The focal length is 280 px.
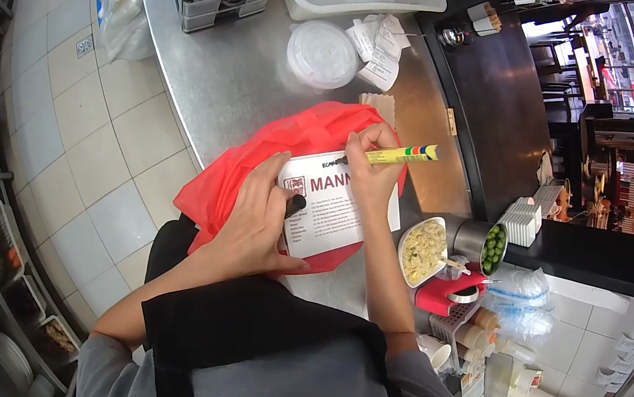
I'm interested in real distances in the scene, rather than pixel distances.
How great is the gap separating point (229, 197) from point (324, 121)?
0.177 meters

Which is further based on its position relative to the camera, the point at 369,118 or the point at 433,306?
the point at 433,306

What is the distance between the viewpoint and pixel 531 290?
56.5 cm

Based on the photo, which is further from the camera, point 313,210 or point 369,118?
point 369,118

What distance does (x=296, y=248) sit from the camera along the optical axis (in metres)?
0.340

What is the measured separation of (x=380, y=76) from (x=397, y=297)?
1.389 feet

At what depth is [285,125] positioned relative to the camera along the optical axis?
0.406 metres

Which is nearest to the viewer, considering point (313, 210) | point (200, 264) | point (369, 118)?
point (200, 264)

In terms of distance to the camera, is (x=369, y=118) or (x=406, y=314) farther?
(x=369, y=118)

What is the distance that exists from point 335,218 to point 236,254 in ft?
0.448

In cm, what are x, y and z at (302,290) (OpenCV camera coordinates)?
(-3.0, 18.2, 52.2)

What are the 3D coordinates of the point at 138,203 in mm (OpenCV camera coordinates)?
(-848, 18, 1101)

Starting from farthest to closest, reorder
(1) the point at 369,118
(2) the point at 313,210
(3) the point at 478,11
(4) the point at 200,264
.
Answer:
(3) the point at 478,11, (1) the point at 369,118, (2) the point at 313,210, (4) the point at 200,264

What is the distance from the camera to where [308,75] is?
0.440 m

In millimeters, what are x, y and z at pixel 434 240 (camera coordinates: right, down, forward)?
(267, 96, 581)

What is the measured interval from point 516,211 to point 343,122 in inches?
26.27

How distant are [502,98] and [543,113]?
40.8 cm

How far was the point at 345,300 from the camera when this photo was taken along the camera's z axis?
586 millimetres

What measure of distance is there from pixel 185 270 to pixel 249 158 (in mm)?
176

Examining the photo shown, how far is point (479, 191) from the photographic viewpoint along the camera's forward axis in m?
0.699

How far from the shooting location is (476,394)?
854 mm

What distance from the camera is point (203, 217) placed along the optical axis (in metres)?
0.352

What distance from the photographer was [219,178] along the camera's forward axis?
1.205ft
